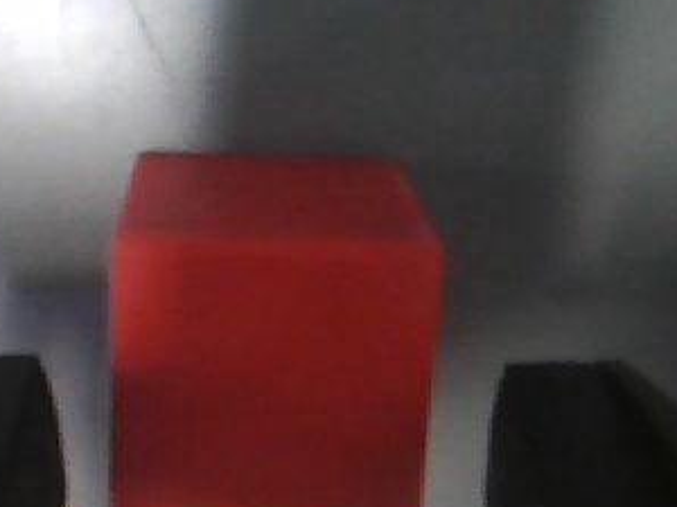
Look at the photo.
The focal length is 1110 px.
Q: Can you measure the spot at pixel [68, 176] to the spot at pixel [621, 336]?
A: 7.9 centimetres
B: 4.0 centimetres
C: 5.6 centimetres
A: A
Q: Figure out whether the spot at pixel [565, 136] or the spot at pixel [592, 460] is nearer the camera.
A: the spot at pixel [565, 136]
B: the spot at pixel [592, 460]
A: B
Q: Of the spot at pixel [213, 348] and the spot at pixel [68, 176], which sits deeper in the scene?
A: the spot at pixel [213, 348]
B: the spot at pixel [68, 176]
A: B
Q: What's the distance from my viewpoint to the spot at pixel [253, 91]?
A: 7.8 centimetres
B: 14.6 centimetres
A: B
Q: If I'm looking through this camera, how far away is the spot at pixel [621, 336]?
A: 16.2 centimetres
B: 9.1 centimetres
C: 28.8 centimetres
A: A
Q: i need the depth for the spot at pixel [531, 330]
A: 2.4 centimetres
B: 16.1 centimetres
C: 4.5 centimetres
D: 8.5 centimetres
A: B
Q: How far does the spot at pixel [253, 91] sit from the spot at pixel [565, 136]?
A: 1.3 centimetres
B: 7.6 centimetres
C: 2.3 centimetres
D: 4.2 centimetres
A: D
